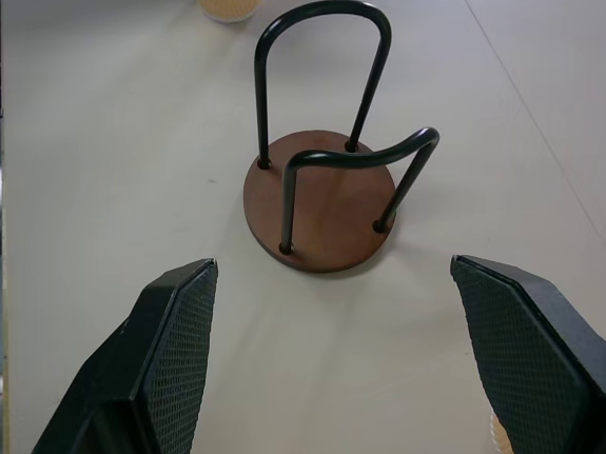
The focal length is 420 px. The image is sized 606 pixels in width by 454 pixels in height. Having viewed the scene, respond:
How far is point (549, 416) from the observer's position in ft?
0.223

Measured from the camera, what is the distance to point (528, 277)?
3.25 inches

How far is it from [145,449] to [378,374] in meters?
0.205

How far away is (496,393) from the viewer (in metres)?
0.085

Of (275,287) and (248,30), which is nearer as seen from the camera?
(275,287)

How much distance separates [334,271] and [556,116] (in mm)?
226

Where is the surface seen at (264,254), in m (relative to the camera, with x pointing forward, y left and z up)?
(0.268, 0.025, -0.018)

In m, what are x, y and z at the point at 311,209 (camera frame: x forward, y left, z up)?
(0.275, -0.005, 0.012)

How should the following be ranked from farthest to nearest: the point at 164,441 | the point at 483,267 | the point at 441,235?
the point at 441,235
the point at 483,267
the point at 164,441

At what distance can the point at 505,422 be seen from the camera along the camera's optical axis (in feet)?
0.268

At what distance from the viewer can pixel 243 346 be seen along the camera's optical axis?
0.247 metres

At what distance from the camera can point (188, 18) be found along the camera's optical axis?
0.340 metres

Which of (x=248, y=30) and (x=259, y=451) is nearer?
(x=259, y=451)

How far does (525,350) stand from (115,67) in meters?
0.336

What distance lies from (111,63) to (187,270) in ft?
0.952

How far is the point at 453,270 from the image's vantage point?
0.111m

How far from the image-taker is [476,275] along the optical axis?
3.76 inches

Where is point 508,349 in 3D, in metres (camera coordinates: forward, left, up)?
(0.080, -0.039, -0.023)

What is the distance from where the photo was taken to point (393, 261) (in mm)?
272

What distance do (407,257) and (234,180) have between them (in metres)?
0.126

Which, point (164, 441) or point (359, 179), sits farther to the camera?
point (359, 179)

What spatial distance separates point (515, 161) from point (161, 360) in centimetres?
31.4

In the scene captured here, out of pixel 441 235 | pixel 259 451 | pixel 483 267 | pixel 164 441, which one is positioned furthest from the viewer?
pixel 441 235
